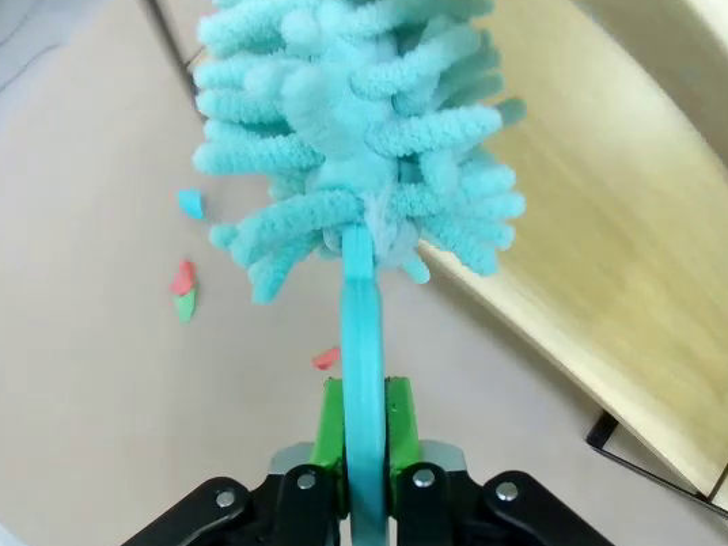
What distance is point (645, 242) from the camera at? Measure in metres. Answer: 0.237 m.
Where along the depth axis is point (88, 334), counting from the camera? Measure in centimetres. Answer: 34.5 cm.
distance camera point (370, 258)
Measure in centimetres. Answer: 10.2 cm.
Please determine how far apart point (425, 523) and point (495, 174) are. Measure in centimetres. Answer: 7.4 cm.
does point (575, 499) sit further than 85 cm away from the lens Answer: No.
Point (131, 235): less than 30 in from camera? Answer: Yes.
